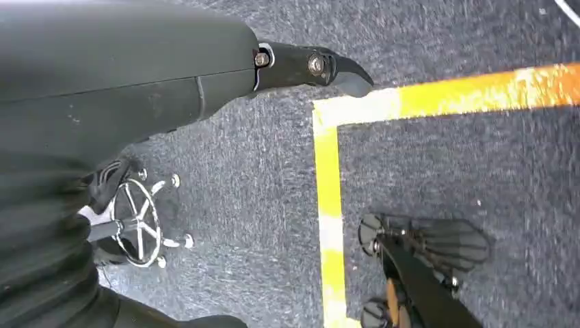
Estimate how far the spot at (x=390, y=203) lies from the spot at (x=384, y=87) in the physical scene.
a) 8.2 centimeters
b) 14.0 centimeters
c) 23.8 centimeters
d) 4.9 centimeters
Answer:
b) 14.0 centimeters
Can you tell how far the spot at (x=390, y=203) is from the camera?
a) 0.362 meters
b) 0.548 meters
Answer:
a) 0.362 meters
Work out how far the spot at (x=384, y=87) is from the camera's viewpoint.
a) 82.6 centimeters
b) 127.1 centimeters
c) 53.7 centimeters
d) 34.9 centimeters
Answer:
d) 34.9 centimeters
